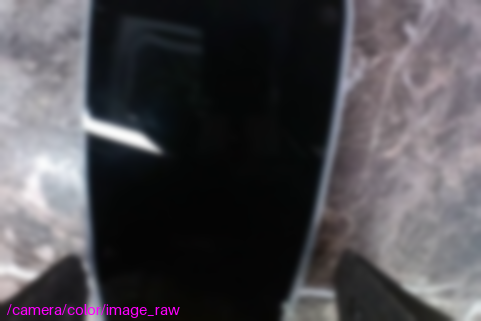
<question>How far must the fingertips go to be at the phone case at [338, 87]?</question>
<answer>That's about 3.0 inches.</answer>
